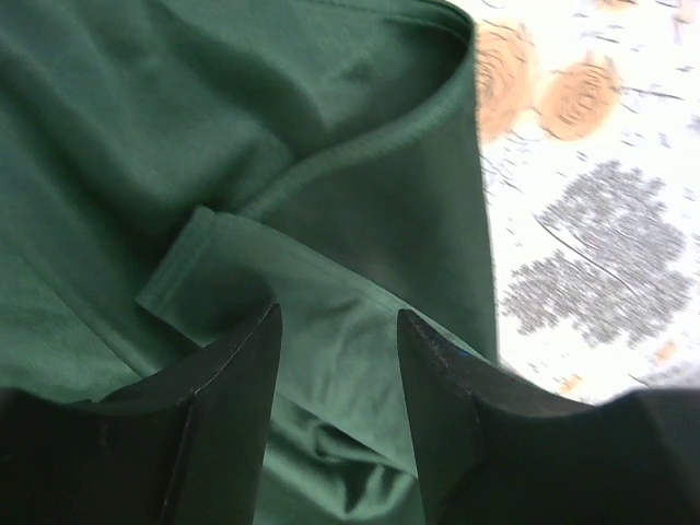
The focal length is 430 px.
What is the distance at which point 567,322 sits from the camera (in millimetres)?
218

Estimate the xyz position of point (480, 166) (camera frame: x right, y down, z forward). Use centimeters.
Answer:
(5.1, -3.6, 15.6)

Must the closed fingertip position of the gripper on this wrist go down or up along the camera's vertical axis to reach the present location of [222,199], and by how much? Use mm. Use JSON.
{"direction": "up", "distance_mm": 40}

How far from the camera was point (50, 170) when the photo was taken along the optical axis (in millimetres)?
122

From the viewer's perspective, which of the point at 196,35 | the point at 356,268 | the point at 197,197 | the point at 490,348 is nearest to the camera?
the point at 196,35

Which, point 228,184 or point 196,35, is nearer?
point 196,35

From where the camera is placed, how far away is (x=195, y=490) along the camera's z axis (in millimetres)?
67

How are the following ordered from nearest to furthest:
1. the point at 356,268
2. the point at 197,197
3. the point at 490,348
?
1. the point at 197,197
2. the point at 356,268
3. the point at 490,348

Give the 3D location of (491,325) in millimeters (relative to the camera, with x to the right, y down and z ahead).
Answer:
(69, 27, 196)

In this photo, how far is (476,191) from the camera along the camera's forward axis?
16.0cm

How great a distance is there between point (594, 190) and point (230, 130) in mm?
148

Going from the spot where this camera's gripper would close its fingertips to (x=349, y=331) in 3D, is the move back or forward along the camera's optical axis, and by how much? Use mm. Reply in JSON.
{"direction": "forward", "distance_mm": 22}

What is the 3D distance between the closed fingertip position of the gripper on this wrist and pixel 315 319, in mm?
19

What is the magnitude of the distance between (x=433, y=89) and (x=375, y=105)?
0.019 m

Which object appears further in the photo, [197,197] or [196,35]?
[197,197]

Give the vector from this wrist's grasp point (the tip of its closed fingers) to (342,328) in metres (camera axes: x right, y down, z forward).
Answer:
(0.002, 0.007, 0.021)

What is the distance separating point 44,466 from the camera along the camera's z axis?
1.46 inches

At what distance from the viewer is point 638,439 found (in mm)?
34

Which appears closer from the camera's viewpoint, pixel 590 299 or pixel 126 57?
pixel 126 57

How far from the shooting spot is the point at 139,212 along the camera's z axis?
0.133 meters

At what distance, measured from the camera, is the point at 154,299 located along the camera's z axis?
14.6 cm

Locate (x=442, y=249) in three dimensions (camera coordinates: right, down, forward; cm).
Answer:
(3.9, -0.6, 16.4)

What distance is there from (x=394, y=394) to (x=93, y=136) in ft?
0.483

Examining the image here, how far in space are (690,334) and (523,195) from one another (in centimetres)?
16.7

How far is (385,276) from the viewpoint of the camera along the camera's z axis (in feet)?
0.541

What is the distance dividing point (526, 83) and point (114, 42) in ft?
0.421

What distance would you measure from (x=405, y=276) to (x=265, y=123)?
3.03 inches
